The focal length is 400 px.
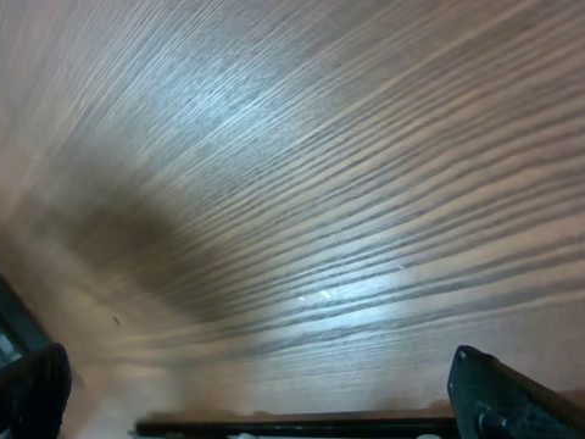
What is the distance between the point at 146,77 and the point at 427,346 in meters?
0.274

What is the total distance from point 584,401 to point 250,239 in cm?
23.2

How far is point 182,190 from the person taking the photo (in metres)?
0.314

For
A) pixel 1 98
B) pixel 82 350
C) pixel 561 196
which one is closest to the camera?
pixel 561 196

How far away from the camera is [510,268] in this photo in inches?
9.00

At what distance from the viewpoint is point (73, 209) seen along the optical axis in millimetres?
397

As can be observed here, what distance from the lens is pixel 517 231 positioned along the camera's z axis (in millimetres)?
218

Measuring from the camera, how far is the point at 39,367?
0.256ft

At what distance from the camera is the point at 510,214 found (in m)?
0.215

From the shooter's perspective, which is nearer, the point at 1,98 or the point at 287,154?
the point at 287,154

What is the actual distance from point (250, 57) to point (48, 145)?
25.3cm

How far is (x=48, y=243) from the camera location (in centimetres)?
45.7

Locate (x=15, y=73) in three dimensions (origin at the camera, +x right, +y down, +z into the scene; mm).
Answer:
(-255, -134, 340)

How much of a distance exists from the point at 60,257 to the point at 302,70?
0.393m

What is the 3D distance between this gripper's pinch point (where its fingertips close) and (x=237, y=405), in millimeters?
378

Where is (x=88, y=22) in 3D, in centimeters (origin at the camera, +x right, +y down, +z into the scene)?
(-15.0, -14.5, 27.7)

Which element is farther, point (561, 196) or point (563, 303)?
point (563, 303)

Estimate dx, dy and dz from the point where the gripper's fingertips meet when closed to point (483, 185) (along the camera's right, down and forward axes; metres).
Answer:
(0.107, -0.052, 0.120)

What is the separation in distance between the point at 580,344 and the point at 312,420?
23.8 cm

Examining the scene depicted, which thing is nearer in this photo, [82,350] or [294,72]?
[294,72]

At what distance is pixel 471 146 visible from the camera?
20.8 centimetres

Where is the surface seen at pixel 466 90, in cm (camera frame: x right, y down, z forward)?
(8.3, -6.2, 19.8)

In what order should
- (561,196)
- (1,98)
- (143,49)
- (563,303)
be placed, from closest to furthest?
(561,196) < (563,303) < (143,49) < (1,98)

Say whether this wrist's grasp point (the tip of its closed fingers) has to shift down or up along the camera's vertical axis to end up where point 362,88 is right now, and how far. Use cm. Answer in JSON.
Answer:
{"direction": "up", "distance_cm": 10.5}

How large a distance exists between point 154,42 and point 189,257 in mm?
178

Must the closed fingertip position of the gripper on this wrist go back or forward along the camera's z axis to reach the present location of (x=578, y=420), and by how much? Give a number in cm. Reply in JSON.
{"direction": "back", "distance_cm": 3.0}

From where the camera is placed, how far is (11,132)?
0.385m
